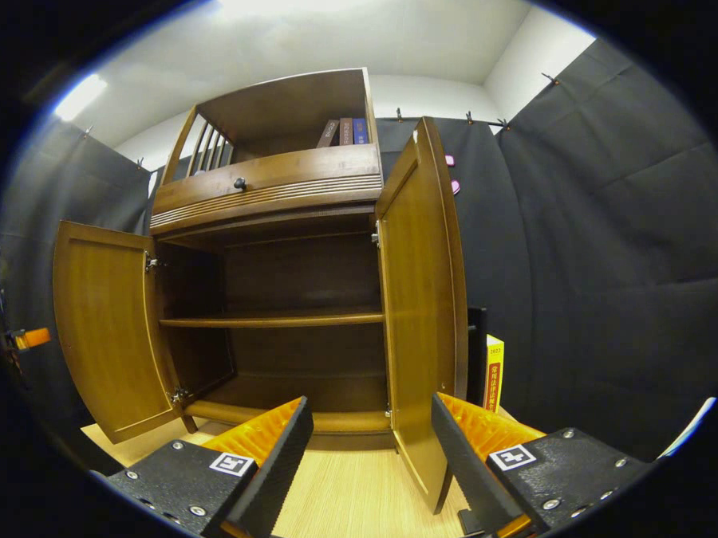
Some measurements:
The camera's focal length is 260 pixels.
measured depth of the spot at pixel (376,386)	69.5 centimeters
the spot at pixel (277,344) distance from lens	82.4 centimeters
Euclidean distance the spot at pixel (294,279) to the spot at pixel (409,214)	58.8 centimeters
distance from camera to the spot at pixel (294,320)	47.1 centimeters
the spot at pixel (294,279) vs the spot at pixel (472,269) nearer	the spot at pixel (294,279)
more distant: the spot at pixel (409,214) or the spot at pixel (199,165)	the spot at pixel (199,165)
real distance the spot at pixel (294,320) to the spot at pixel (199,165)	75.1 centimeters
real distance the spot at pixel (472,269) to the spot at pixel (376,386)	65.4 centimeters
